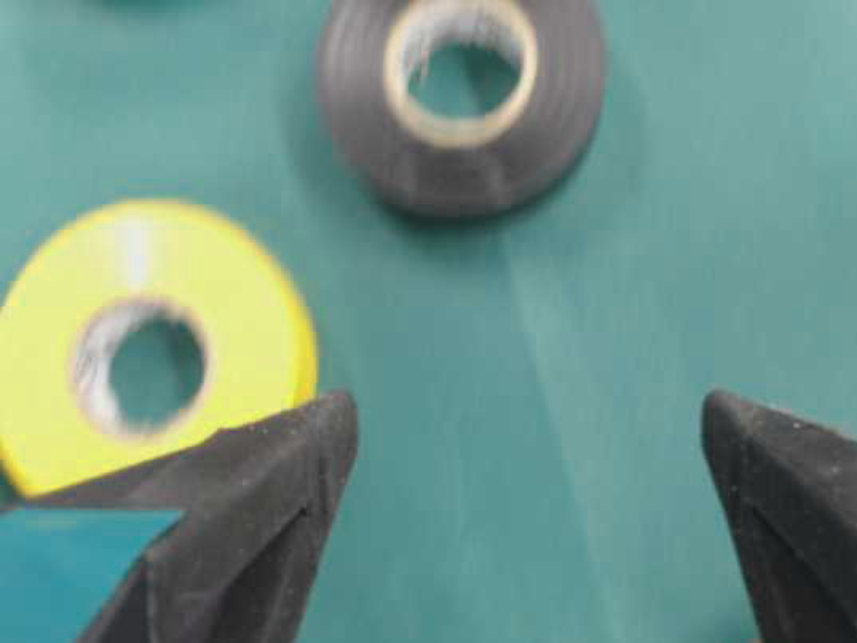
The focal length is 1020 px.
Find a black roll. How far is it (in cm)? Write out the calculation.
Location: (484, 168)
Endpoints: (324, 108), (600, 108)
Size in the image = 600 - 324 = 276 px
True size: about 6.6 cm
Distance from the camera = focal length * true size / size in the image = 1020 * 6.6 / 276 = 24.4 cm
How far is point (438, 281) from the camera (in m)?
0.26
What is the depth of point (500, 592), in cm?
24.3
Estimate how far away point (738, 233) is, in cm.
25.2
